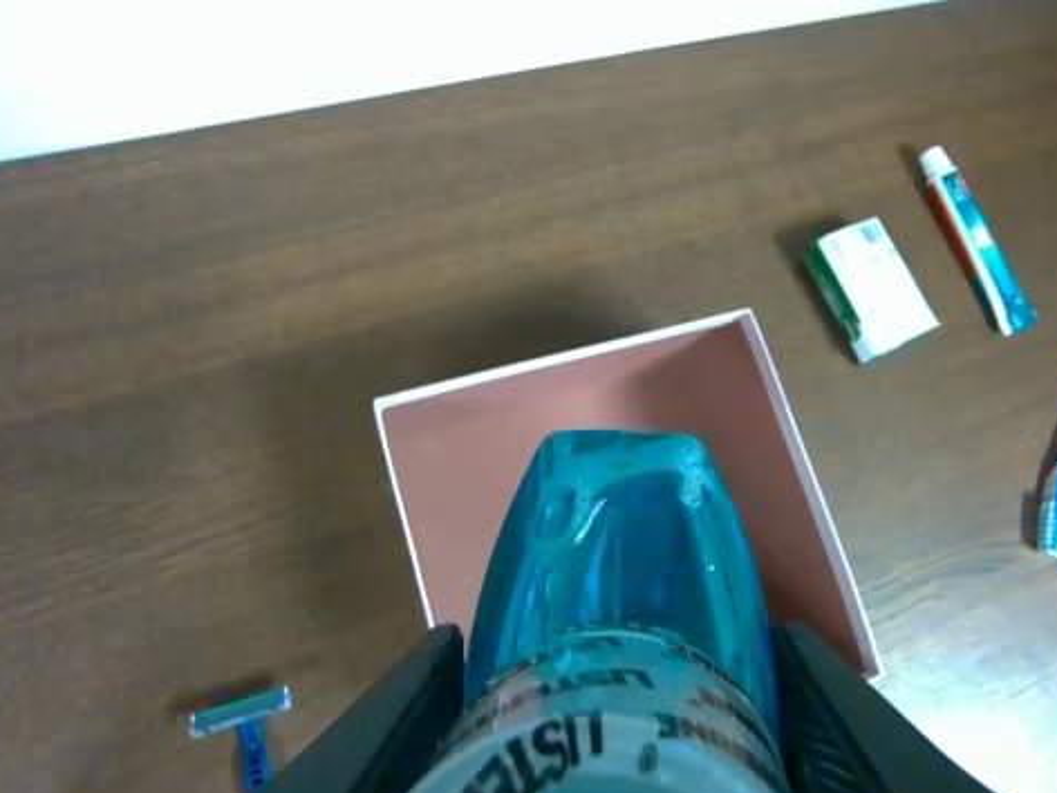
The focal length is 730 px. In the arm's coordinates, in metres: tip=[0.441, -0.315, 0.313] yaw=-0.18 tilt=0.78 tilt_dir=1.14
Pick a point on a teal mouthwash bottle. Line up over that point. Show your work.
Teal mouthwash bottle: pixel (621, 588)
Where the gripper would land: (619, 662)
Gap right in the picture ≈ -0.004 m
Gap up in the picture ≈ 0.008 m
Picture right, in the arm's axes = (cos(yaw), sin(yaw)) = (cos(-0.18), sin(-0.18)) = (0.984, -0.179)
Picture up, in the arm's axes = (-sin(yaw), cos(yaw)) = (0.179, 0.984)
Move = gap right × picture right + gap up × picture up = -0.004 × (0.984, -0.179) + 0.008 × (0.179, 0.984) = (-0.003, 0.009) m
Target = tip + move = (0.441, -0.315) + (-0.003, 0.009) = (0.438, -0.306) m
Length of the move = √((-0.003)² + 0.009²) = 0.009 m
Lined up before moving (within 0.02 m)? 0.009 < 0.02, so yes
